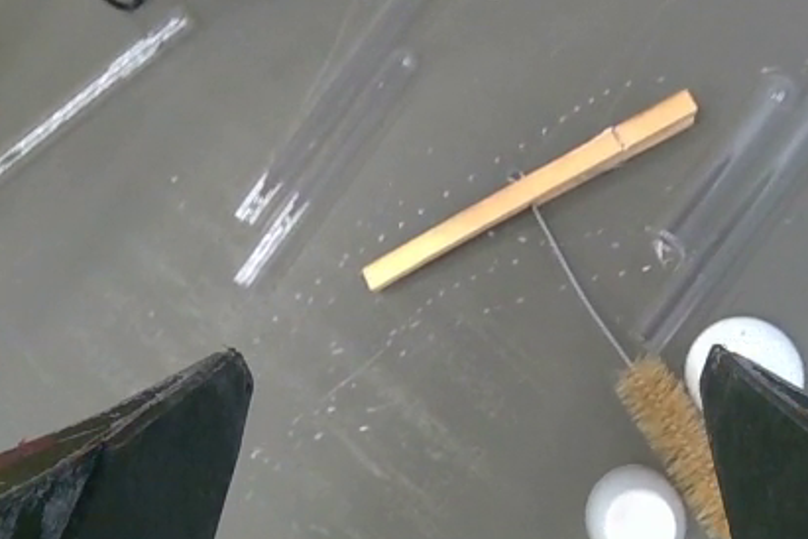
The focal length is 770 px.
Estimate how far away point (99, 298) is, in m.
0.402
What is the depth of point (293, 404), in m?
0.376
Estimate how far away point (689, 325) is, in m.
0.356
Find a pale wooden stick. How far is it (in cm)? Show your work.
Position in the image: (635, 134)
Endpoints: (364, 279), (694, 103)
Apparent span = sqrt((694 - 364)^2 + (279 - 103)^2) = 374 px
Actual span: about 17.7 cm
Distance = focal length * actual span / apparent span = 770 * 17.7 / 374 = 36.4 cm
